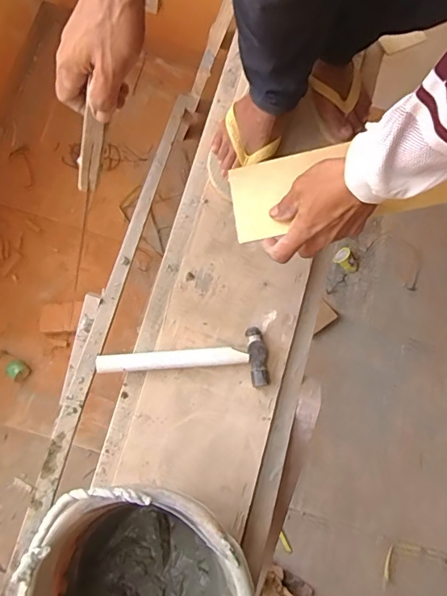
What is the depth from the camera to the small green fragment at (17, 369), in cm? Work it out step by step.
Edge pixels: (5, 370), (30, 370)
Physical span parallel to the image plane ≈ 8.4 cm
Apparent span = 30 − 5 = 25 px
Focal length ≈ 460 px
Distance = focal length × physical span ÷ apparent span = 460 × 8.4 ÷ 25 = 154.6 cm
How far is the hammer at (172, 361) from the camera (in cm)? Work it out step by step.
Edge pixels: (96, 358), (267, 358)
Physical span parallel to the image plane ≈ 25.7 cm
Apparent span = 267 − 96 = 171 px
Distance = focal length × physical span ÷ apparent span = 460 × 25.7 ÷ 171 = 69.1 cm
